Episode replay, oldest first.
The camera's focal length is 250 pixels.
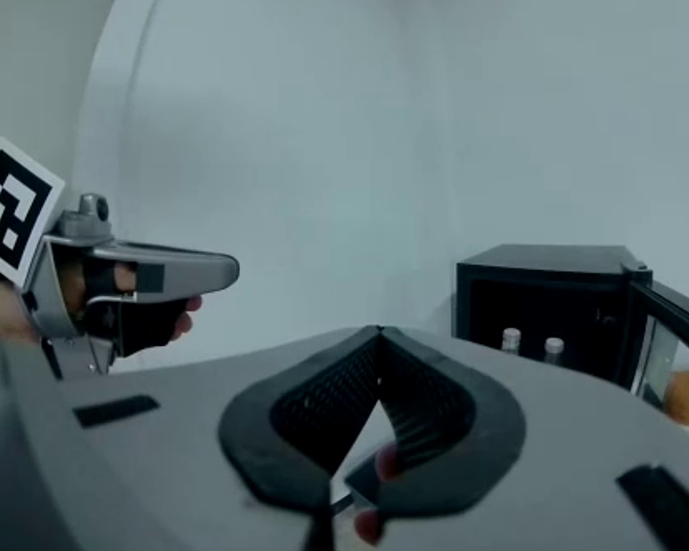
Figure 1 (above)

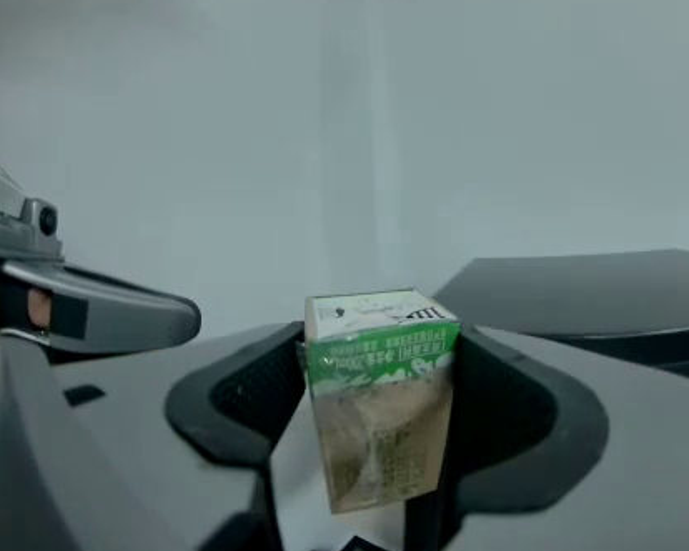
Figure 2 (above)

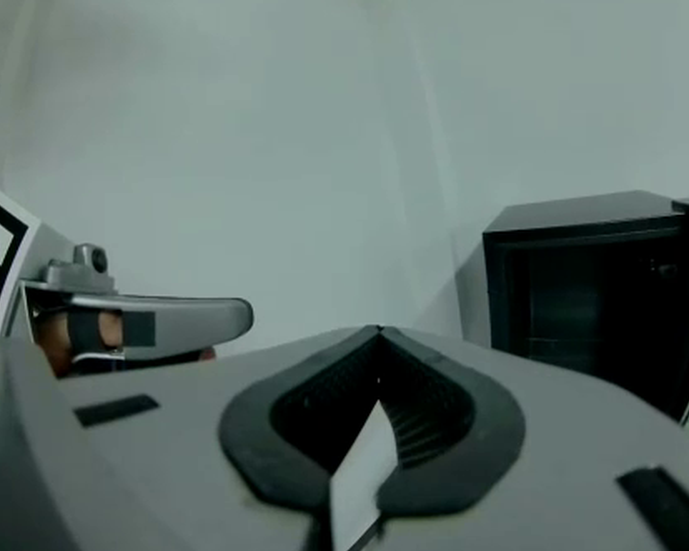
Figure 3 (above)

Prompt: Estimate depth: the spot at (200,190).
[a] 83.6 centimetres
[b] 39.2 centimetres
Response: b

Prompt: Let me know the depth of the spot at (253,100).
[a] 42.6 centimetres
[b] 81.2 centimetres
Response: a

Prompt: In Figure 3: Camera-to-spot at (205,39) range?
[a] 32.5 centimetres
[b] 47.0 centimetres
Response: a

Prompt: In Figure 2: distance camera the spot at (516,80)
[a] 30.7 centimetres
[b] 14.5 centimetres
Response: a

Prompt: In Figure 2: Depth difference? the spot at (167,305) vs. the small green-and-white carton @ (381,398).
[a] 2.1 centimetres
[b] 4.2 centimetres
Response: b

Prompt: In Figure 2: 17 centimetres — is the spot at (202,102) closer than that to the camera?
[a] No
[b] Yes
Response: a

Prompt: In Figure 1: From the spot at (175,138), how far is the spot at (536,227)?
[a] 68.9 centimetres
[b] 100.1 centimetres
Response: b

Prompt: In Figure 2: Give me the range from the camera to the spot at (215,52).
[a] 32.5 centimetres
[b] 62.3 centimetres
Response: a

